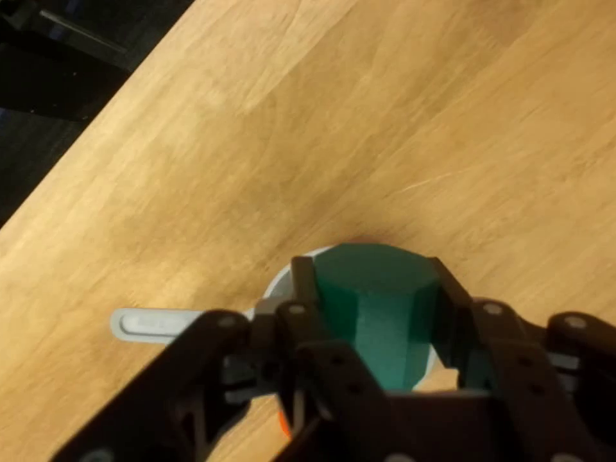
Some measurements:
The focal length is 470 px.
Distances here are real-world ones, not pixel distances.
The spot at pixel column 156, row 67 lies at a distance from the spot at pixel column 516, row 192 of about 0.223m.
In this image, the depth of the spot at pixel column 149, row 359 is roughly 0.311m.
The spot at pixel column 444, row 256 and the spot at pixel column 10, row 126 sit about 1.185m from each other.
Along the camera's viewing axis, the spot at pixel column 444, row 256 is 0.277m out.
Measured from the camera, the spot at pixel column 10, row 126 is 1.106m away.
The camera is separated from the spot at pixel column 156, row 67 by 0.285m.
From where the picture was taken, the spot at pixel column 183, row 27 is about 0.280m away.
